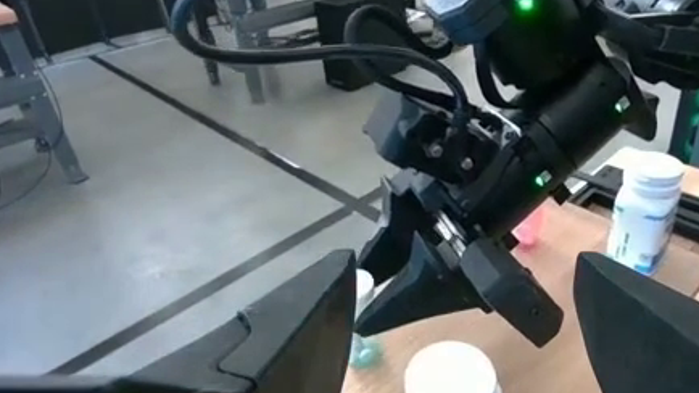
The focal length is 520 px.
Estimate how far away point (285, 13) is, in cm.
325.5
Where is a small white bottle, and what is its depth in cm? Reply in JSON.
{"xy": [653, 181], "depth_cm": 35.8}
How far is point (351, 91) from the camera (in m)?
3.341
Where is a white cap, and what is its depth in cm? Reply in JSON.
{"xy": [451, 374], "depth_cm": 22.1}
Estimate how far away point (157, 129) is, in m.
3.003
